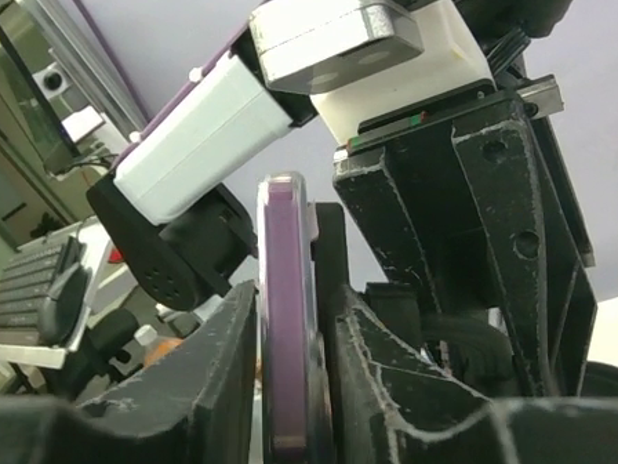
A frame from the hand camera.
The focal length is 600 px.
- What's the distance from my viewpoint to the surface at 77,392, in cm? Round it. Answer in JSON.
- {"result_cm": 286}
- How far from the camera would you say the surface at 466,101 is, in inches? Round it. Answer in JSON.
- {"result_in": 8}
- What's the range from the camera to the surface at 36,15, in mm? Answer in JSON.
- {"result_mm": 742}
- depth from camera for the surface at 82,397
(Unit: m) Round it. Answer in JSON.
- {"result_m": 2.96}
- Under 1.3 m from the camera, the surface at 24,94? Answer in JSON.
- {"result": true}
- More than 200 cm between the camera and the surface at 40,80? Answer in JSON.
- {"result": false}
